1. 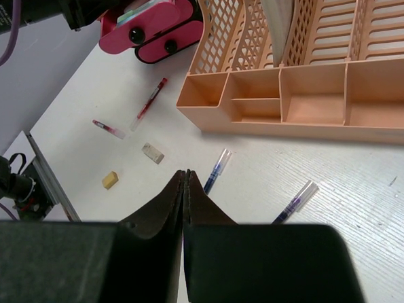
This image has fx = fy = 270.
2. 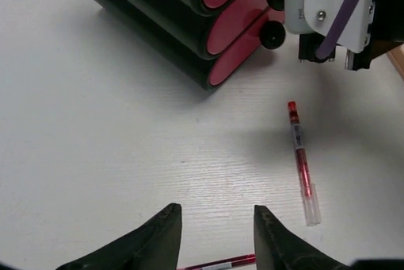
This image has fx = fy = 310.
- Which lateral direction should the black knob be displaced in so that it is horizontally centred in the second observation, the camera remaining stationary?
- Left.
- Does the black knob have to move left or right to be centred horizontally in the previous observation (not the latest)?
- Right.
